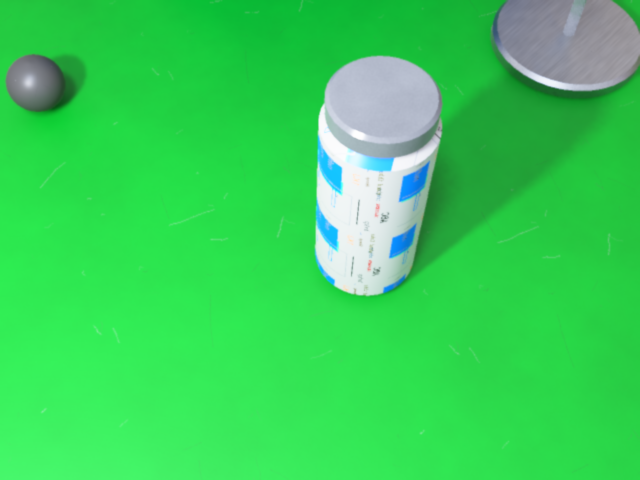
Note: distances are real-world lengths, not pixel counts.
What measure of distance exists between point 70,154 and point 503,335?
315 millimetres

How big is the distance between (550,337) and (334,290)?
0.134 meters

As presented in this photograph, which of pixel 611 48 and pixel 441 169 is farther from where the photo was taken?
pixel 611 48

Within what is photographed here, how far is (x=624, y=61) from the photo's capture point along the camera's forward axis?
0.597 meters

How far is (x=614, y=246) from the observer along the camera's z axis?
20.64 inches

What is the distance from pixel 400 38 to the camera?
62.5cm

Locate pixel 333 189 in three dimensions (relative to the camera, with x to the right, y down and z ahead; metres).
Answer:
(0.007, -0.026, 0.420)

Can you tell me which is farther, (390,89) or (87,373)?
(87,373)

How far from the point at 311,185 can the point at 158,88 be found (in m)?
0.143

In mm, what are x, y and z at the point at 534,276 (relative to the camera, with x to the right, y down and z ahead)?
(136, 23, 511)

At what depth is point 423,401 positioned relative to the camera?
1.522ft

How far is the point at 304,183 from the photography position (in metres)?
0.547

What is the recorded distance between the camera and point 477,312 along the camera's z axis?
0.496 m

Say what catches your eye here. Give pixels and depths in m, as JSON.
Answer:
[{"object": "jar", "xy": [374, 171], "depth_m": 0.391}]

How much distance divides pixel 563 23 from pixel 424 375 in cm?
31.2

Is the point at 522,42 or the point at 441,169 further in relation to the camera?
the point at 522,42

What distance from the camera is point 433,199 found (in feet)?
1.778

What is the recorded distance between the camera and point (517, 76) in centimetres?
59.8
